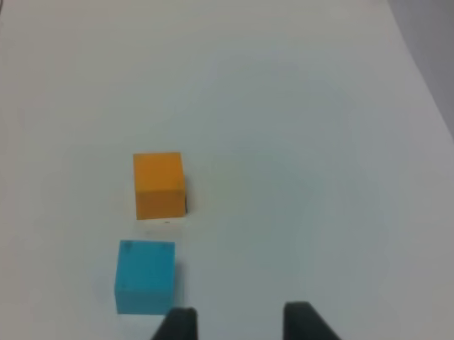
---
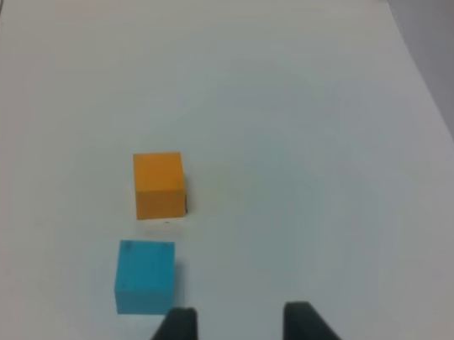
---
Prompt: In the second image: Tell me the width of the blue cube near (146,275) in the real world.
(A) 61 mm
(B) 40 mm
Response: (B)

